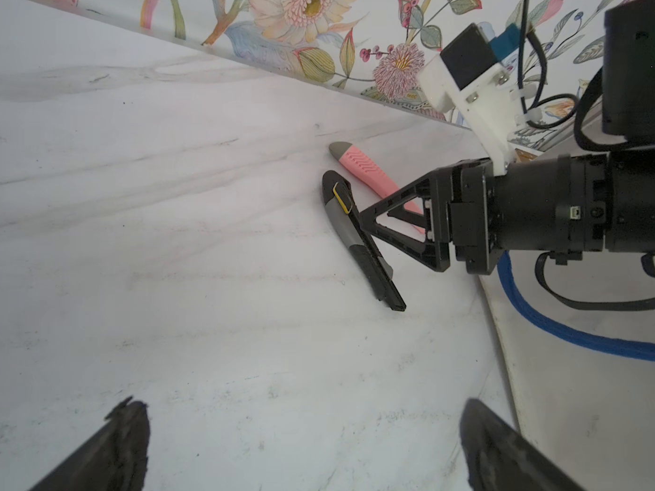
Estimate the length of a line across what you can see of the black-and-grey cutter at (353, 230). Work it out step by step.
Actual span: about 15.0 cm
Edges: (325, 172), (393, 310)
Span in the image = sqrt((393 - 325)^2 + (310 - 172)^2) = 154 px
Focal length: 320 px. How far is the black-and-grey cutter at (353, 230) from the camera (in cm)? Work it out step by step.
Depth = focal length * actual span / span in the image = 320 * 15.0 / 154 = 31.2 cm
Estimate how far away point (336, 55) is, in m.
0.462
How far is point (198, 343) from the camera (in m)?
0.229
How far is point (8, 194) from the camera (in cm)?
22.0
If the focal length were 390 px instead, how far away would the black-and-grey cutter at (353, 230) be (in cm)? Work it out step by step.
Depth = focal length * actual span / span in the image = 390 * 15.0 / 154 = 38.0 cm
